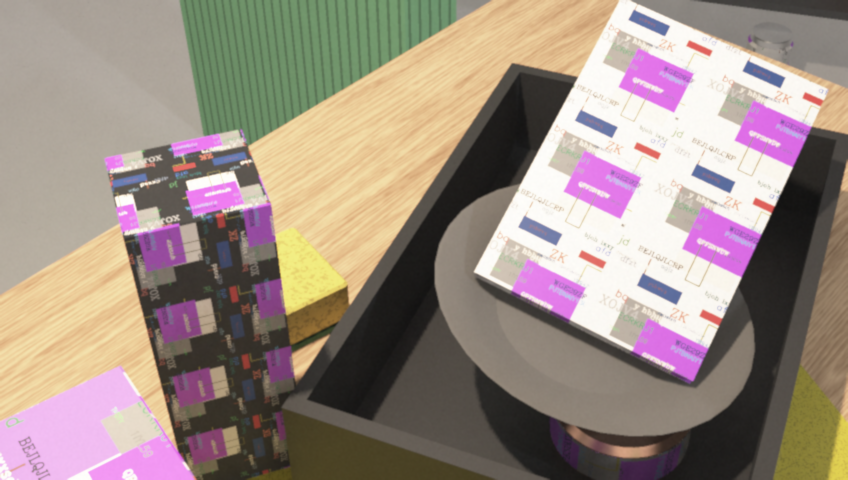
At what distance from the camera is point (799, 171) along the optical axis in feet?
2.721

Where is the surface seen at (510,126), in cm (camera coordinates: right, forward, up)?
(6.9, 88.8, 9.0)

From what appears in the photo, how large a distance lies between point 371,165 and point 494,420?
0.926 ft

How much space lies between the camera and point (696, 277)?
67.8 cm

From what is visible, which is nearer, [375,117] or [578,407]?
[578,407]

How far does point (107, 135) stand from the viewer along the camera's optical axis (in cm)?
221.3

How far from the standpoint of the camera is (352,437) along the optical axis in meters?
0.613

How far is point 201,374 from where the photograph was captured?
60.8 centimetres

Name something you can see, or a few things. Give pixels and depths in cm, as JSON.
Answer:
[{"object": "box", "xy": [210, 299], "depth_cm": 57.6}]

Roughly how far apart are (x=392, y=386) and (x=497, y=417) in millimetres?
72

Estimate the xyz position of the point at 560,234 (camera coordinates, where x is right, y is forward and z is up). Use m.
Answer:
(0.084, 0.689, 0.003)

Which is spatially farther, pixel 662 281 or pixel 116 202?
pixel 662 281

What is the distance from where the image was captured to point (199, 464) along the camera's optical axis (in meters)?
0.654

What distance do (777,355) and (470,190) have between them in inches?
9.65

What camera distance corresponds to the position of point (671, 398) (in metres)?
0.658

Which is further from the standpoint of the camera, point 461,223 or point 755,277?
point 755,277

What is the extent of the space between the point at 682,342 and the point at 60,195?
163.8 cm

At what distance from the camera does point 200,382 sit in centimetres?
61.2
